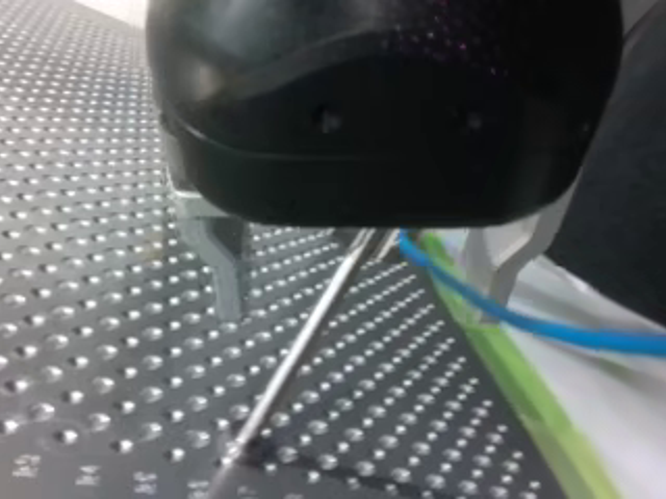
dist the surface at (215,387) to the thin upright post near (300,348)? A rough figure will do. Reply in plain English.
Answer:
That's roughly 7 cm.
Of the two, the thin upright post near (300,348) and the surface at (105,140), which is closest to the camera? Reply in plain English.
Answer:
The thin upright post near (300,348) is closer to the camera.
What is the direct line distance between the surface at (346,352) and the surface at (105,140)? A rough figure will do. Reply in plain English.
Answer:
Close to 23 cm.
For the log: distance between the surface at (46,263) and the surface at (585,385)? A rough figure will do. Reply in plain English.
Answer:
That's roughly 40 cm.
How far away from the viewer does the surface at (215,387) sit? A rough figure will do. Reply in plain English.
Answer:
About 28 cm.
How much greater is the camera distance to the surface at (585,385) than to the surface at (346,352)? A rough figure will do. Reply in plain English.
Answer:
That's about 13 cm.
